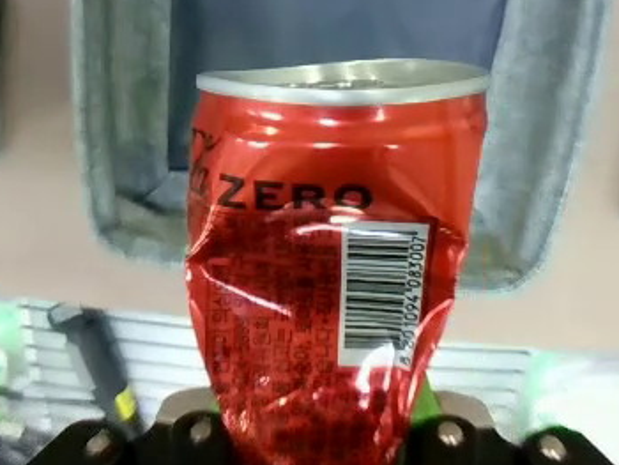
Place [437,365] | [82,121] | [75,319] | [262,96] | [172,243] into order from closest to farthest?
[262,96] < [82,121] < [172,243] < [75,319] < [437,365]

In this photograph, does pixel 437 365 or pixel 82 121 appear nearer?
pixel 82 121

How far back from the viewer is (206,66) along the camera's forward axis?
0.392 meters

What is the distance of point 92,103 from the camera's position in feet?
1.112

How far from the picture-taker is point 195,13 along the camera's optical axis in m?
0.375

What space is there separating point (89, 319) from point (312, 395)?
1.973 feet

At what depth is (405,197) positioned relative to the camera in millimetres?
93

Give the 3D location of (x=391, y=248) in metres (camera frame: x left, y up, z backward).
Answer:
(-0.012, -0.002, -0.094)

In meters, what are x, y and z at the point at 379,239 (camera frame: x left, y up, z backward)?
(-0.010, -0.001, -0.094)

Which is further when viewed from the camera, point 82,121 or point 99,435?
point 82,121

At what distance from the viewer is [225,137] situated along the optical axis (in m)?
0.093

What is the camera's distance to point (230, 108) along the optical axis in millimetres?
91

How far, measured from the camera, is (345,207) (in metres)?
0.092

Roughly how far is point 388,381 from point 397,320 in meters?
0.011

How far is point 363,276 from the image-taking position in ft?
0.313

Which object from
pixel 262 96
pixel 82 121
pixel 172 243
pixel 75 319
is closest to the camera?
pixel 262 96

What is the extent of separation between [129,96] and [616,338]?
0.441 metres

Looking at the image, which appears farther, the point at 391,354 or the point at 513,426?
the point at 513,426

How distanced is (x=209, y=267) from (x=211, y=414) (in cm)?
2.9

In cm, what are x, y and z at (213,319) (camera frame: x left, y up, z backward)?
(1.5, -1.4, -10.2)

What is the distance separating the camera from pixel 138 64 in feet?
1.263

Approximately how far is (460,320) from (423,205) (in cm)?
42.7

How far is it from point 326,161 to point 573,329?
482 mm
